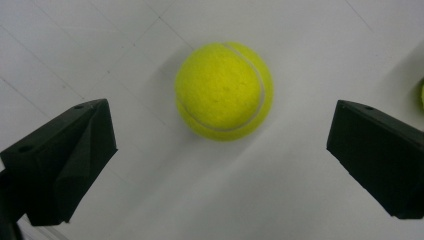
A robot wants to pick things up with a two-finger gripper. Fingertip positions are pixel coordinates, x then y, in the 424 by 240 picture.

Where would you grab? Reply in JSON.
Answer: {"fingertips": [[211, 34], [229, 153]]}

